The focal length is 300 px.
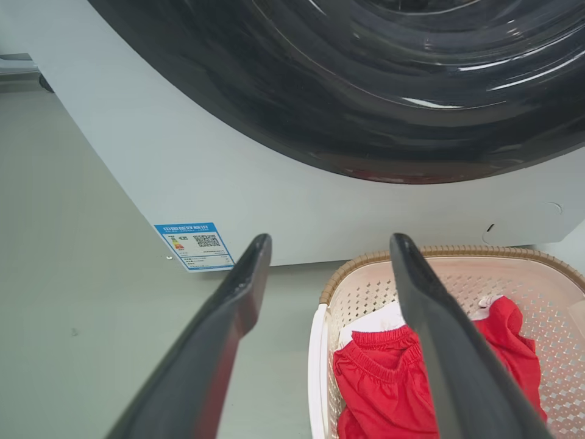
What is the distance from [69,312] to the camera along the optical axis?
46.3cm

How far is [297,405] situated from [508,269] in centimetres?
30.2

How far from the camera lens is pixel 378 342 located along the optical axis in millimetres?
343

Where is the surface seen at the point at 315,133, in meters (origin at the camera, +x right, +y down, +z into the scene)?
(0.019, -0.066, 0.232)

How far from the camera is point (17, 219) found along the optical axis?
59.1 cm

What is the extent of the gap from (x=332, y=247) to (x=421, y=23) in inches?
10.70

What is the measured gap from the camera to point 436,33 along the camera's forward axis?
0.687 ft

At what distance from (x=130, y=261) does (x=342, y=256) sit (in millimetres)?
349

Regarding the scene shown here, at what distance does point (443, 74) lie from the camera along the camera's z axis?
8.38 inches

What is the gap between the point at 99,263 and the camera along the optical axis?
51.7 cm

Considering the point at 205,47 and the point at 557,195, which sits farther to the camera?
the point at 557,195

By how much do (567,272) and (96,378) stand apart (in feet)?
1.916

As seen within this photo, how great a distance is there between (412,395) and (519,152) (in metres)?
0.265

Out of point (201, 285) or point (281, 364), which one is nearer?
point (281, 364)

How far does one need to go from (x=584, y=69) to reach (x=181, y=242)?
1.444 feet

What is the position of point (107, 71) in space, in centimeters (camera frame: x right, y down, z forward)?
(-13.3, -10.7, 23.1)

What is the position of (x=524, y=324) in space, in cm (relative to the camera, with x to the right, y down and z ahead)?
(29.4, 13.3, 33.0)

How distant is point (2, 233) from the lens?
572 millimetres

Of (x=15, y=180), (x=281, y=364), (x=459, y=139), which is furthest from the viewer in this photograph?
(x=15, y=180)

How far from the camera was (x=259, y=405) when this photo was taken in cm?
36.2

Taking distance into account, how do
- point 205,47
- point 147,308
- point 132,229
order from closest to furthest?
point 205,47 → point 147,308 → point 132,229

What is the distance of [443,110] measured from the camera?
0.722ft

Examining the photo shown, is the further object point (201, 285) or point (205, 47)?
point (201, 285)
